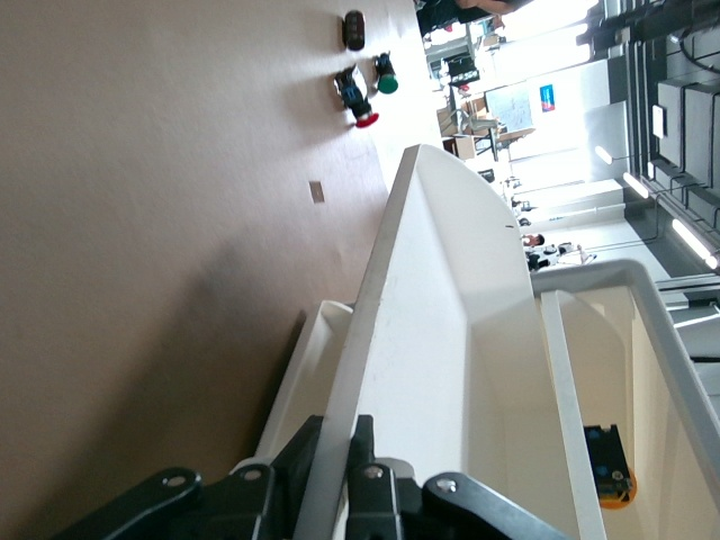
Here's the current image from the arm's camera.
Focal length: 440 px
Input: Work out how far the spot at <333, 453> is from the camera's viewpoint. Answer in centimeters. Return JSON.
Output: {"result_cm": 14}
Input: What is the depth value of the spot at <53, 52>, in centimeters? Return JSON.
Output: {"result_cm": 22}
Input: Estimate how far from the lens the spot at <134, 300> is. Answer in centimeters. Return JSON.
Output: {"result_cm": 24}
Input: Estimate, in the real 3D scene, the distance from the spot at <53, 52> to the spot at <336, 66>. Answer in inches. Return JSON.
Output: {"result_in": 17}
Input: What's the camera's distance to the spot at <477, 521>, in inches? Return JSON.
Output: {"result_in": 4}
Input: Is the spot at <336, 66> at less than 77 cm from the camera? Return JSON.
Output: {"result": true}
